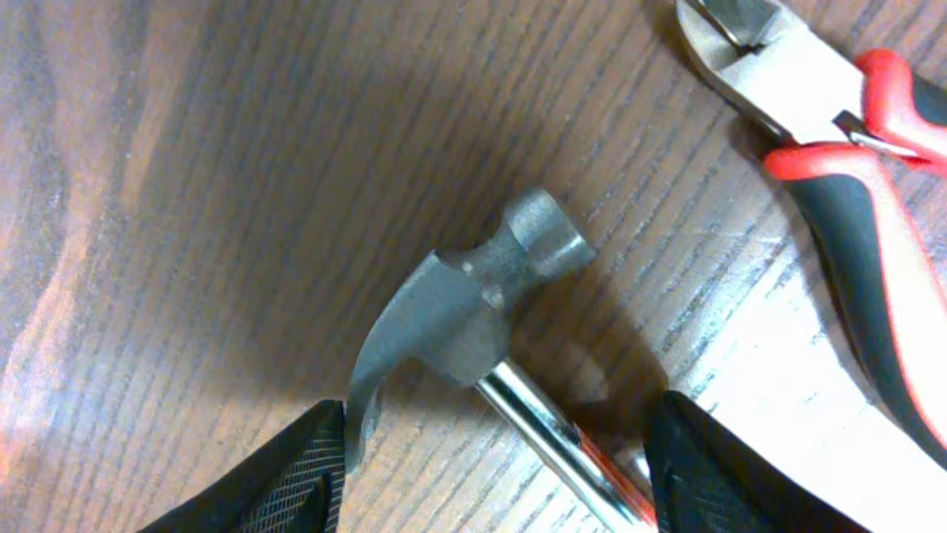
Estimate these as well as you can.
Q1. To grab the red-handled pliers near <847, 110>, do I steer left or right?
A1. right

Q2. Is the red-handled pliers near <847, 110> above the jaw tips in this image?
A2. yes

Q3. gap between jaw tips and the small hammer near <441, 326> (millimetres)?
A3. 26

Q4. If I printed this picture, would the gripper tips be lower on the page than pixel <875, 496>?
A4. no

